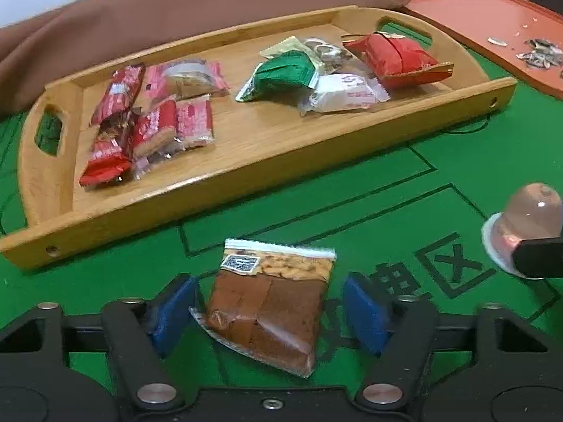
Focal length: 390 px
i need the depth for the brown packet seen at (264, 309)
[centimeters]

14.5

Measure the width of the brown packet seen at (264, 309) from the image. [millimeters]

45

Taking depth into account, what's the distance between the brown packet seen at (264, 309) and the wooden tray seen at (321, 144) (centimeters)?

10.7

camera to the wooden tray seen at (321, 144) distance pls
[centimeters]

21.8

